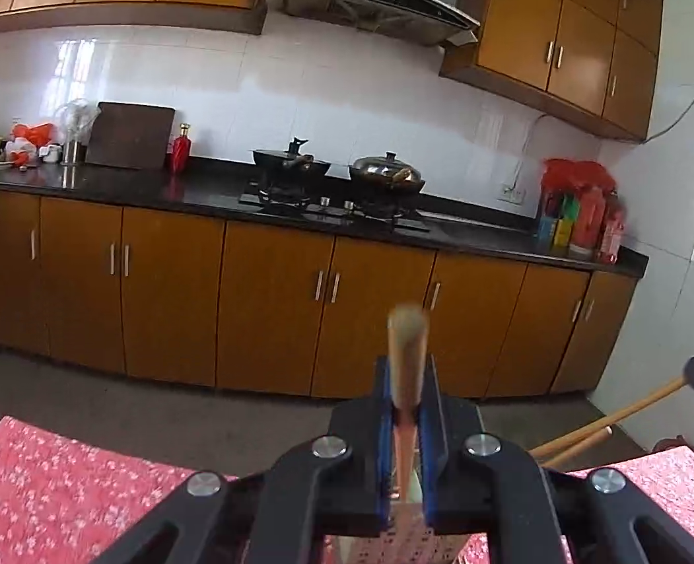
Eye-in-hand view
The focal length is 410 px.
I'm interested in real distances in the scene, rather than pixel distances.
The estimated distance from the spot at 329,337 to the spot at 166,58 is 143.9 centimetres.
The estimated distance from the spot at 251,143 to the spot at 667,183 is 202.7 centimetres.
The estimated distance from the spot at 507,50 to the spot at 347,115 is 77.0 centimetres.
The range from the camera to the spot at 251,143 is 172.3 centimetres.
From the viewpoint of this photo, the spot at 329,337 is 149.1 centimetres away.
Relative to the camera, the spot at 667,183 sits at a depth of 150.0 centimetres.
